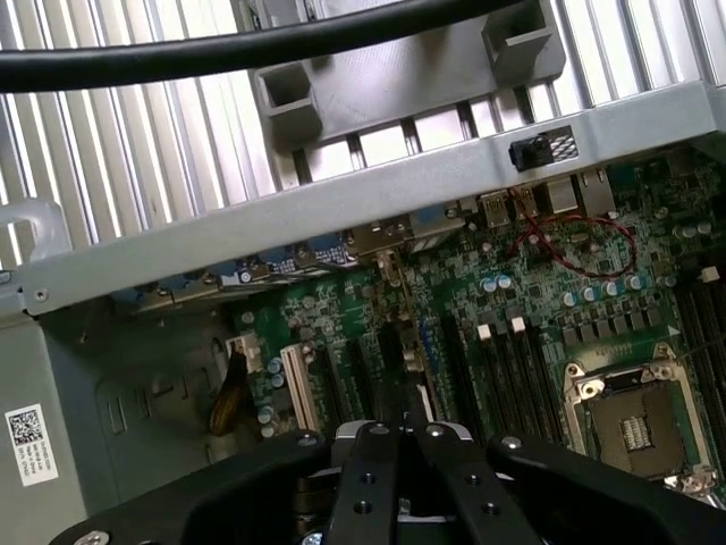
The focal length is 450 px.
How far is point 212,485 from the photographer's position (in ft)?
0.286

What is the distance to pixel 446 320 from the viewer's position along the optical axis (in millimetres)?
282

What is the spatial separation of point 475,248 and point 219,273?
0.555 feet

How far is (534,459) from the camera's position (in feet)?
0.322

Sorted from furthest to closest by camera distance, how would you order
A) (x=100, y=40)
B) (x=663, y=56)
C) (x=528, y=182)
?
(x=100, y=40)
(x=663, y=56)
(x=528, y=182)

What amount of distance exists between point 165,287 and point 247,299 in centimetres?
11.9

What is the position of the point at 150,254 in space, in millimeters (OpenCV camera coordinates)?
(-67, -7, 141)

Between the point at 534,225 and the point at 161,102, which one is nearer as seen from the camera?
the point at 534,225

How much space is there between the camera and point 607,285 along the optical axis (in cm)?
27.0

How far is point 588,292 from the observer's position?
0.890 ft

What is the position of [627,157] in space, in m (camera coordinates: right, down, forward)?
(0.084, -0.038, 0.140)

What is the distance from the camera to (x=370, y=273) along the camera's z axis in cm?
29.0

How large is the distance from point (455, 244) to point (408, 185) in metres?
0.156

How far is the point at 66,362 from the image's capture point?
6.12 inches

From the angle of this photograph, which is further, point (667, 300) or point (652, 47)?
point (652, 47)

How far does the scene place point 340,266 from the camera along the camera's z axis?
270 mm

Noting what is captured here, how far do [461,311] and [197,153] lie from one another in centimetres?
21.5

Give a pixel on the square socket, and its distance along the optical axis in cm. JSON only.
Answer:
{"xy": [635, 426], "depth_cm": 27.3}
